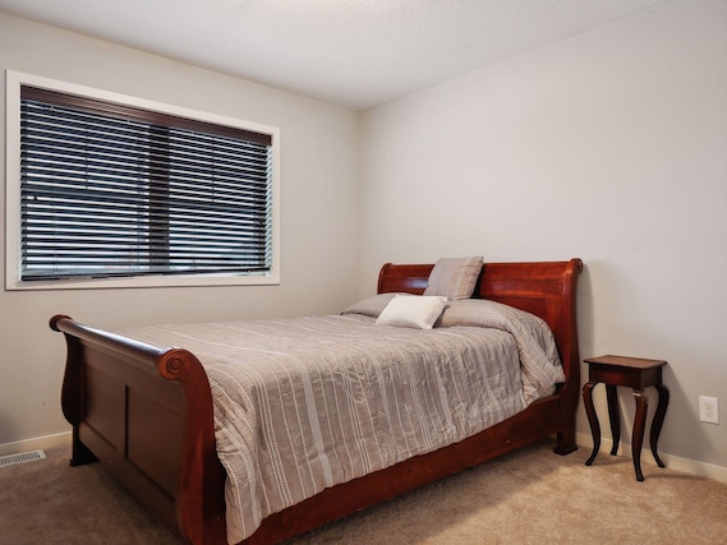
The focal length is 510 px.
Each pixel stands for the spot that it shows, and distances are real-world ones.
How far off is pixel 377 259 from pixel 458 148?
1.18 metres

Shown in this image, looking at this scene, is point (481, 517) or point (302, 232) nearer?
point (481, 517)

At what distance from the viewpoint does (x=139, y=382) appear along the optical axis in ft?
6.23

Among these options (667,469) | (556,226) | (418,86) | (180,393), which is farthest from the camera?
(418,86)

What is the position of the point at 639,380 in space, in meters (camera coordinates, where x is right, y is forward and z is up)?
(1.32, 2.43, -0.52)

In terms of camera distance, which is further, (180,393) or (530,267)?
(530,267)

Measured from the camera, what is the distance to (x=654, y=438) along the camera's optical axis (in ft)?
8.56

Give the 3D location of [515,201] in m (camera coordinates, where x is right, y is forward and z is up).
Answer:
(0.99, 3.31, 0.47)

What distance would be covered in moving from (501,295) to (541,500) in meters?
1.32

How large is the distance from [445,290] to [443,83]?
63.3 inches

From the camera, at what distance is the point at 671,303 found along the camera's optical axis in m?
2.62

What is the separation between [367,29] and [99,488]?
2788mm

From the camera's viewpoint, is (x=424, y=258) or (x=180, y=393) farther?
(x=424, y=258)

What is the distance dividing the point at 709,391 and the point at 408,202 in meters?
2.37

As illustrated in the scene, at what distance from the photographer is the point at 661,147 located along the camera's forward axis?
105 inches

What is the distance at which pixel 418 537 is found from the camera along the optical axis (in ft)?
6.22

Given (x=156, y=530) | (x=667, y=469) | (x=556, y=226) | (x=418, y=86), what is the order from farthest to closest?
(x=418, y=86) → (x=556, y=226) → (x=667, y=469) → (x=156, y=530)

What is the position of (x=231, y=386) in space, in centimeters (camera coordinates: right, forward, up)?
(-42, 162, -36)

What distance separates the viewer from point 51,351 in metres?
3.00

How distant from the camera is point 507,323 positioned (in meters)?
2.73

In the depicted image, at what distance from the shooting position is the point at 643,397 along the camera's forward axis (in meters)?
2.41

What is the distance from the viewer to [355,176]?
178 inches

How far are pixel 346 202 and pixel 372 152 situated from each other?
1.59 ft
